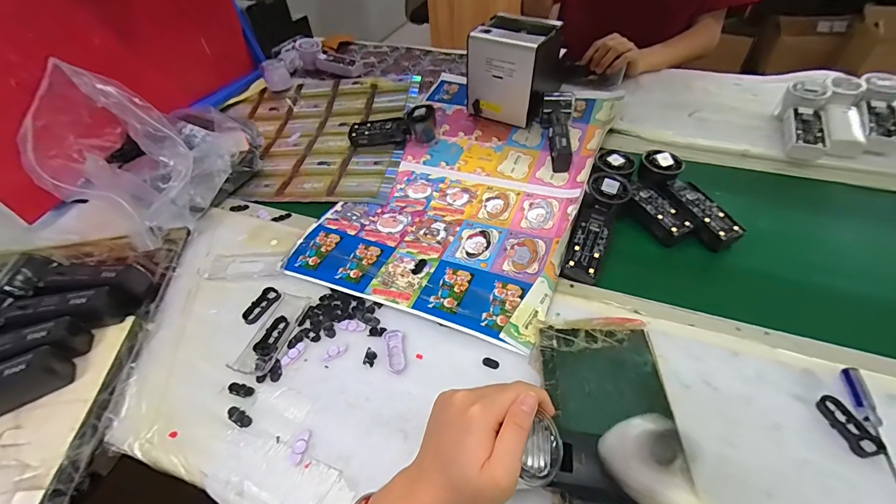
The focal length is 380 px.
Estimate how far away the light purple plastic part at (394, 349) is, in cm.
41.6
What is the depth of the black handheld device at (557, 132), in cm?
65.3
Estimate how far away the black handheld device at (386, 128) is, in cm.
70.4
